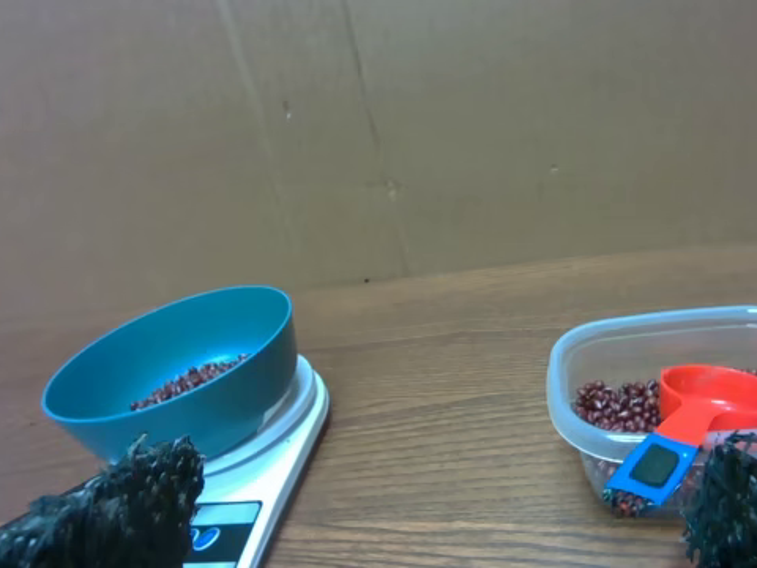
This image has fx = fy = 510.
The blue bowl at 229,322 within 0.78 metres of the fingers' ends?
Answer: Yes
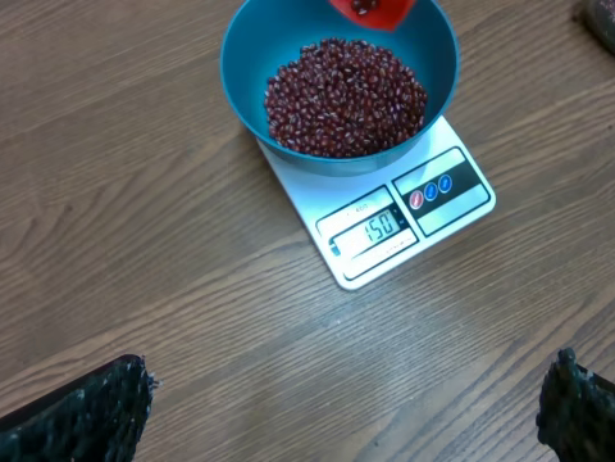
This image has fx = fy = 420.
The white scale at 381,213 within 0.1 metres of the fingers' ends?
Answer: No
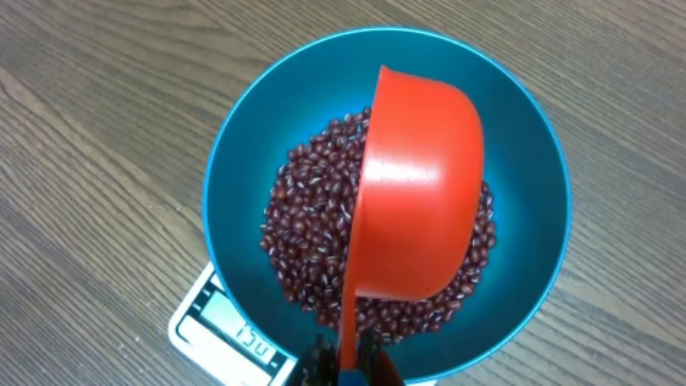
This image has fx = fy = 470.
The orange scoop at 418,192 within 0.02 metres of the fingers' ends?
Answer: No
